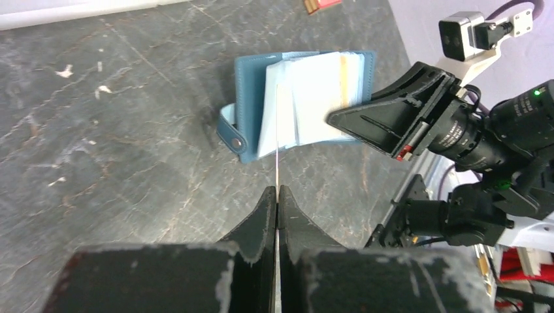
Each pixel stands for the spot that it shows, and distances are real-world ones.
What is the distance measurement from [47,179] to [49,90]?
61 mm

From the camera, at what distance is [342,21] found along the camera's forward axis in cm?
44.9

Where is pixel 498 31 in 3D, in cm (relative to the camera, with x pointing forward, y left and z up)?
(25.5, -19.8, 11.5)

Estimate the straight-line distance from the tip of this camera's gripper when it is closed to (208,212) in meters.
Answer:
0.13

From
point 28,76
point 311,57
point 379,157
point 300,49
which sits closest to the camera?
point 28,76

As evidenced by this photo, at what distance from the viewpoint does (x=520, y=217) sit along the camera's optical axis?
38.0 cm

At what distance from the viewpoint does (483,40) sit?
26.2 centimetres

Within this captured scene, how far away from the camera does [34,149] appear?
0.18 meters

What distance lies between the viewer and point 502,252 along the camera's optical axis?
96.6 centimetres

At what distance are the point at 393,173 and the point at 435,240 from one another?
143 mm

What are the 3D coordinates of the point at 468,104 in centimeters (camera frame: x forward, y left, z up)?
(29.8, -19.9, 5.6)

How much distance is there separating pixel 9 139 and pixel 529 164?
1.483 feet

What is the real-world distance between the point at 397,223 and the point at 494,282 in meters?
0.65

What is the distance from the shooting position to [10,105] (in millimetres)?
176

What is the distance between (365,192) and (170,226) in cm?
30.1

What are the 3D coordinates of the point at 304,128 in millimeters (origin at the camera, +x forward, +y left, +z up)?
(299, -24, 31)

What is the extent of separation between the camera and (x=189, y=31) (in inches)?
10.47

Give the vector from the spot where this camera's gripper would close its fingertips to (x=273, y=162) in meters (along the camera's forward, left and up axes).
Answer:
(0.168, 0.007, 0.013)

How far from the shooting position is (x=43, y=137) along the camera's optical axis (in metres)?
0.18

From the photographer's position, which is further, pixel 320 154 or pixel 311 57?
pixel 320 154

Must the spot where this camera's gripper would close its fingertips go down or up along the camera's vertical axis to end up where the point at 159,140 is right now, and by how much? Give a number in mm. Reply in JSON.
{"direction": "up", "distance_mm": 33}

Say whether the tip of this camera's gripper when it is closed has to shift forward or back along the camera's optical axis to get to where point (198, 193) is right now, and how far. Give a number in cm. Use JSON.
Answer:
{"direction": "forward", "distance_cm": 10.4}

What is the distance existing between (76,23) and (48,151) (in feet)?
0.32

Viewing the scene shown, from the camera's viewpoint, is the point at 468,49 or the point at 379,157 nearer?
the point at 468,49

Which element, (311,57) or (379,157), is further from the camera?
(379,157)

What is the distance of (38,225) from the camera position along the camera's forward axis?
0.585 feet

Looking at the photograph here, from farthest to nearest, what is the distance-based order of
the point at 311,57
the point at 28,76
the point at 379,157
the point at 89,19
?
the point at 379,157
the point at 311,57
the point at 89,19
the point at 28,76
